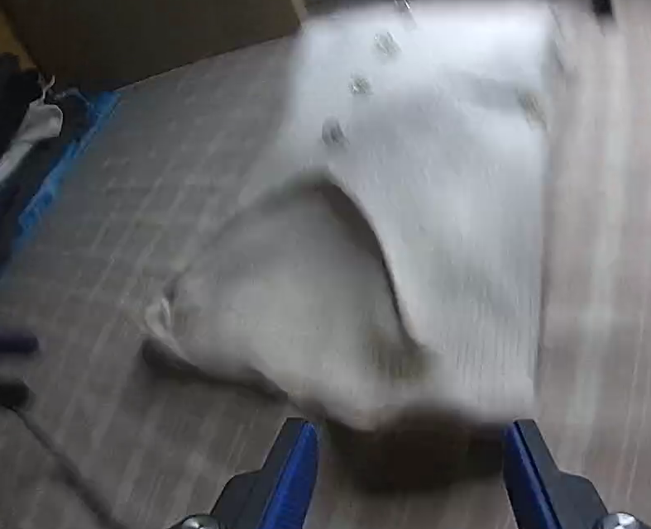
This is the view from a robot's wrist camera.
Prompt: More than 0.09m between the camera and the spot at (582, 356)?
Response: yes

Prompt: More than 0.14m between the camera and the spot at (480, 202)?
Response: yes

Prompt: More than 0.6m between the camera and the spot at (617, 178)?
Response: no

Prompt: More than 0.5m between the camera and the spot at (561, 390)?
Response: no

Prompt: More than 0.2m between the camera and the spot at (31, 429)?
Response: yes

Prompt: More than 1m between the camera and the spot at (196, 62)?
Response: no

